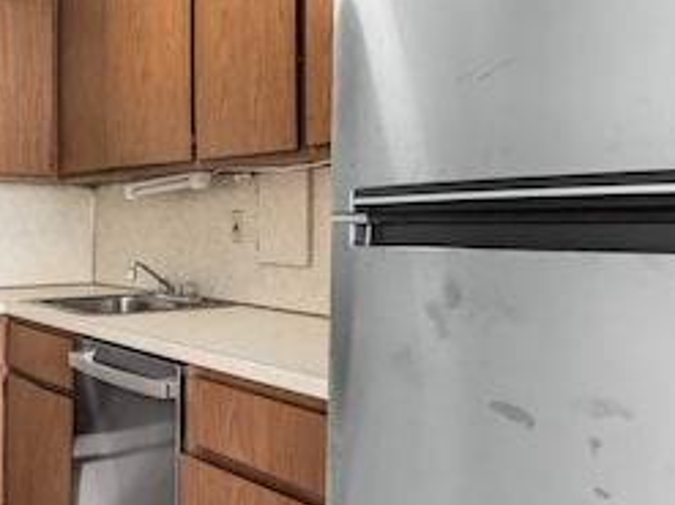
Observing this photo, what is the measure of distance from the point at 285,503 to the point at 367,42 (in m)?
0.91

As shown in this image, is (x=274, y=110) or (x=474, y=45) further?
(x=274, y=110)

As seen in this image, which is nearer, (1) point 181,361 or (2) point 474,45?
(2) point 474,45

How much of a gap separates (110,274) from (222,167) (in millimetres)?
1243

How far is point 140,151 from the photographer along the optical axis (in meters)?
2.62

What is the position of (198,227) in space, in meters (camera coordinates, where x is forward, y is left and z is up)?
(2.95, 0.52, 0.09)

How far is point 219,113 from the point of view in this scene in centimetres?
226

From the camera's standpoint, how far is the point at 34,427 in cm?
258

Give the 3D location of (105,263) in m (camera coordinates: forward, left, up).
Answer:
(3.53, 1.03, -0.05)

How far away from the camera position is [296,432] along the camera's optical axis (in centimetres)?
158

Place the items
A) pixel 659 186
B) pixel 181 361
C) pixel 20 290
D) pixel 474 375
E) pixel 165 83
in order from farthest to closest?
pixel 20 290, pixel 165 83, pixel 181 361, pixel 474 375, pixel 659 186

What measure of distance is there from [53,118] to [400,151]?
2.40 m

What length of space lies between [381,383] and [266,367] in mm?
503

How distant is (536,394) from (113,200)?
2.82 m

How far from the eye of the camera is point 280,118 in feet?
6.72

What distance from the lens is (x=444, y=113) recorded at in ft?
3.54

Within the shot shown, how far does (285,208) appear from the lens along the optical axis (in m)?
2.57

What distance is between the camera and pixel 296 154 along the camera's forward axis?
2.09 meters

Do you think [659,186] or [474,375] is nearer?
[659,186]

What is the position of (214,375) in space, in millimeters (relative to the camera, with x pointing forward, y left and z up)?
(1789, 276, -272)

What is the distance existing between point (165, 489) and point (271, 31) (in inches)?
45.7

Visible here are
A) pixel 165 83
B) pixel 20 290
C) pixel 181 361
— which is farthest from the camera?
pixel 20 290

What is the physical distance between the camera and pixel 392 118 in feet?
3.80
